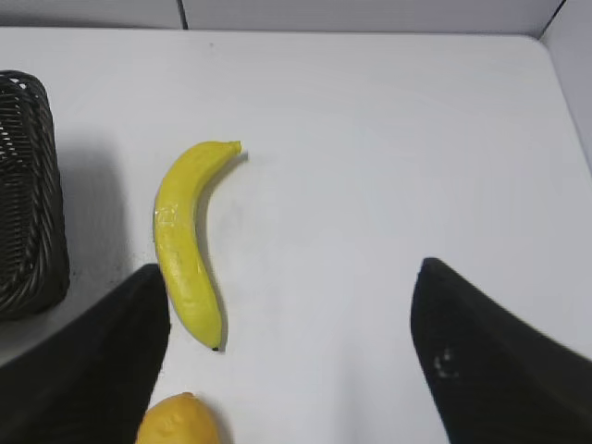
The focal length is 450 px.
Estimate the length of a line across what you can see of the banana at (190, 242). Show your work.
Real size ≈ 14.6 cm
Edges: (182, 323), (201, 143)
Size in pixels = sqrt((201 - 182)^2 + (323 - 143)^2) = 181 px
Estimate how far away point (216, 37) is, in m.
0.471
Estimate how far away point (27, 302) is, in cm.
26.8
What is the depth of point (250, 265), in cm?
36.9
